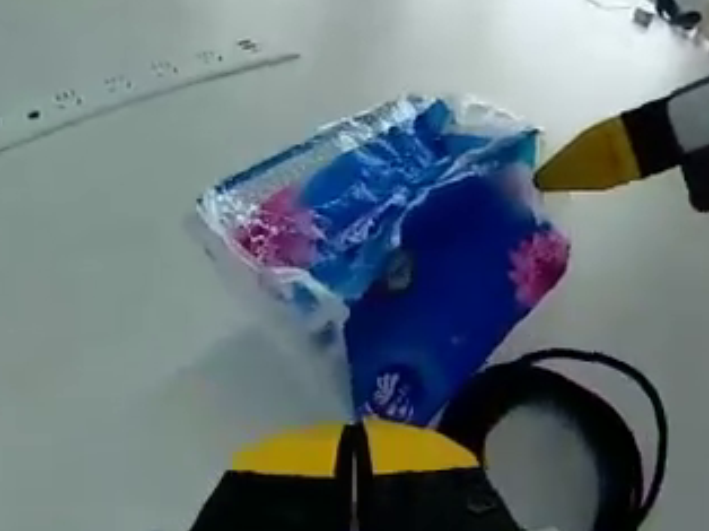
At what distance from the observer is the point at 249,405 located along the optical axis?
0.189 meters

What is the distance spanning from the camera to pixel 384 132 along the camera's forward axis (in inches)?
7.42

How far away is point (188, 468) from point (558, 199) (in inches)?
11.62

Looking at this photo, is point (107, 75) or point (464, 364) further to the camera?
point (107, 75)

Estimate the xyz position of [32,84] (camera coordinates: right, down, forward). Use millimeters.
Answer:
(-260, -137, 298)

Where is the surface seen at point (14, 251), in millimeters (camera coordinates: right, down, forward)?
(-180, -2, 206)

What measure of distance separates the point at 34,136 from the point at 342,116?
0.736 ft

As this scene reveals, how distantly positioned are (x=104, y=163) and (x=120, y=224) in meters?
0.056

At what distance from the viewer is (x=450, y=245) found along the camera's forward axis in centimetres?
17.1

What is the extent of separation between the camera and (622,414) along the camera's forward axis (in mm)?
215

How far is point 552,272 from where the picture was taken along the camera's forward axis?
0.178 m

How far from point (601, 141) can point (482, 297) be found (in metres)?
0.075

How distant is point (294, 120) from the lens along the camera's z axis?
1.061 feet

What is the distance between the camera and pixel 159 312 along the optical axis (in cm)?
20.8

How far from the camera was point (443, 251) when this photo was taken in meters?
0.169

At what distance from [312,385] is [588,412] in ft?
0.441

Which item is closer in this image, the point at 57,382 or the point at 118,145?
the point at 57,382

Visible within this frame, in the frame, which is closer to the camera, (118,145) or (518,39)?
(118,145)

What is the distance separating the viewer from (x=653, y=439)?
0.678 ft

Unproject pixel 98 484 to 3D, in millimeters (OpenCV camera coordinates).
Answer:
(-98, 88, 152)

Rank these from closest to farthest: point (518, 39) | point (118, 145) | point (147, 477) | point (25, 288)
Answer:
point (147, 477) < point (25, 288) < point (118, 145) < point (518, 39)

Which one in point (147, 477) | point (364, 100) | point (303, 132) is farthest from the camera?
point (364, 100)

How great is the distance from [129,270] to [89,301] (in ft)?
0.089
